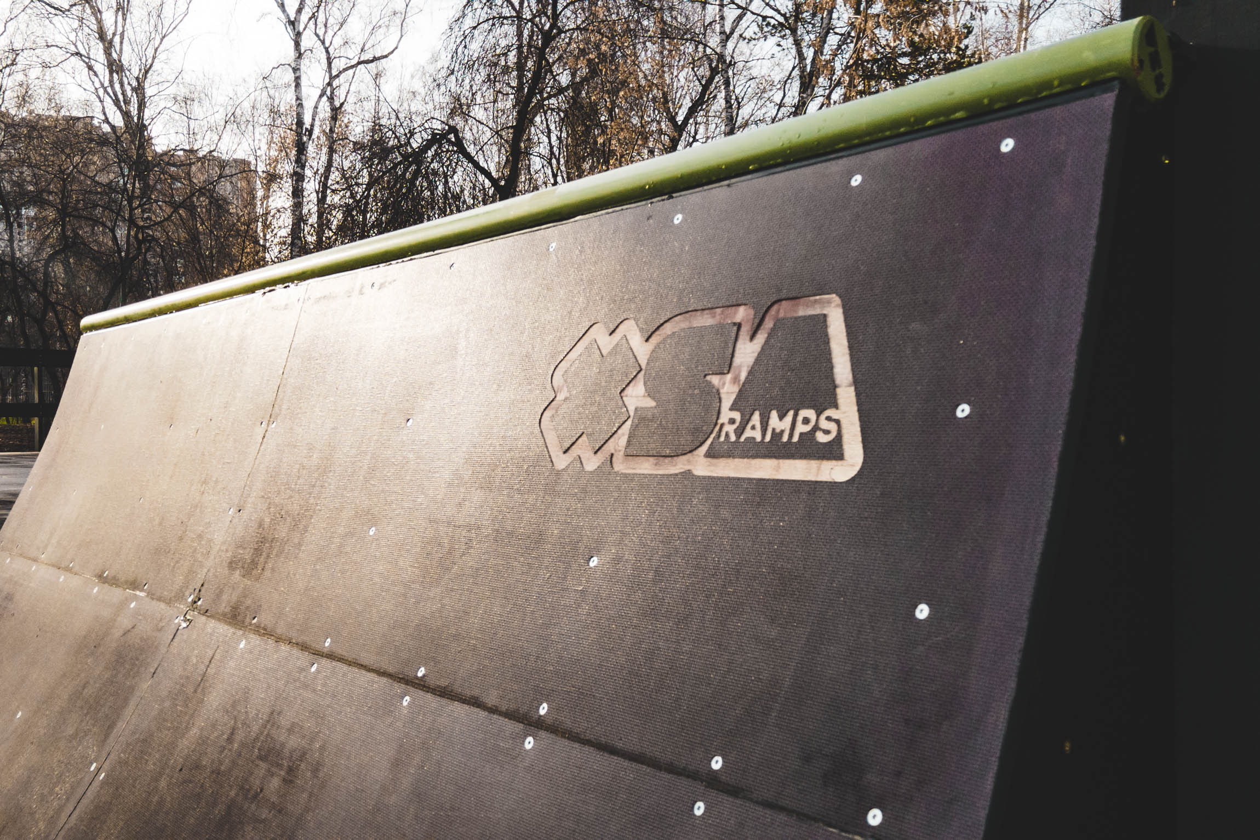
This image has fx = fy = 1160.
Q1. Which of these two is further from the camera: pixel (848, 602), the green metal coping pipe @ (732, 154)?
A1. The green metal coping pipe @ (732, 154).

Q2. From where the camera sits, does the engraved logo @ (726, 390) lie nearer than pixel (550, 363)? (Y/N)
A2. Y.

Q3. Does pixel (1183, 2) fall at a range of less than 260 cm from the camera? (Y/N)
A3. Y.

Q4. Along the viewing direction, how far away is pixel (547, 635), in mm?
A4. Approx. 1436 mm.

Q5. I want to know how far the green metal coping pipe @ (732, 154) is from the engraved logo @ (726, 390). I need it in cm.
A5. Approx. 33.1 cm.

